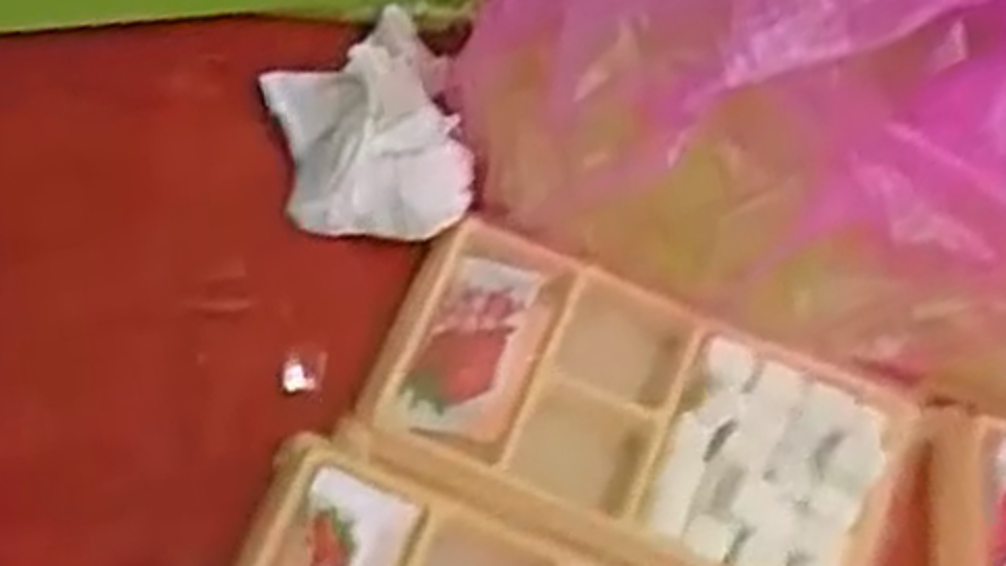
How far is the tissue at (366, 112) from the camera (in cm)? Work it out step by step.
Opposite edges: (377, 16), (437, 238)
Actual size ~ 6.3 cm
Size in the image = sqrt((437 - 377)**2 + (238 - 16)**2) = 230 px
Focal length ~ 1560 px
Distance = focal length * actual size / size in the image = 1560 * 6.3 / 230 = 42.7 cm
